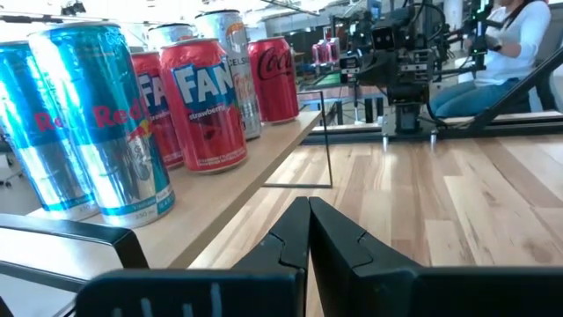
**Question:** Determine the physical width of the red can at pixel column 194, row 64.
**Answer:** about 60 mm

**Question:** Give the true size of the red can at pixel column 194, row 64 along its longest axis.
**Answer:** about 116 mm

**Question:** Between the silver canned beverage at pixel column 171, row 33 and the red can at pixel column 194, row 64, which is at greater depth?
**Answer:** the silver canned beverage

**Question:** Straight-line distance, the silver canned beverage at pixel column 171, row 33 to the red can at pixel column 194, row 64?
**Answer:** about 141 mm

